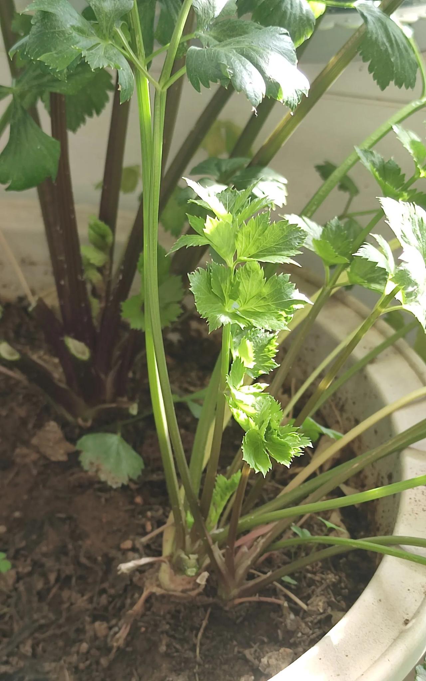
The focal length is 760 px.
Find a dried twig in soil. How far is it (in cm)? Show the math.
Location: (256, 601)
Opposite edges: (229, 601), (282, 601)
Span in pixels = 282 − 229 = 53 px
True span ≈ 3.1 cm
Distance from the camera = focal length × true span / span in pixels = 760 × 3.1 / 53 = 44.5 cm
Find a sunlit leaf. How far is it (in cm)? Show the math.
Location: (247, 61)
Opposite edges: (191, 46), (306, 79)
Span in pixels = √((306 − 191)² + (79 − 46)²) = 120 px
True span ≈ 4.9 cm
Distance from the camera = focal length × true span / span in pixels = 760 × 4.9 / 120 = 31.0 cm
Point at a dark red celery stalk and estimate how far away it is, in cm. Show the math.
Location: (68, 239)
Opposite edges: (54, 92), (78, 340)
Span in pixels = √((78 − 54)² + (340 − 92)²) = 249 px
True span ≈ 16.1 cm
Distance from the camera = focal length × true span / span in pixels = 760 × 16.1 / 249 = 49.1 cm
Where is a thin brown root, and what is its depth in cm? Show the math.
Location: (131, 619)
Opposite edges: (109, 658), (150, 587)
Span in pixels = √((150 − 109)² + (658 − 587)²) = 82 px
True span ≈ 4.7 cm
Distance from the camera = focal length × true span / span in pixels = 760 × 4.7 / 82 = 43.6 cm
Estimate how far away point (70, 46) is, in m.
0.303
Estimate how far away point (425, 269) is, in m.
0.323
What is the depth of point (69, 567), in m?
0.463
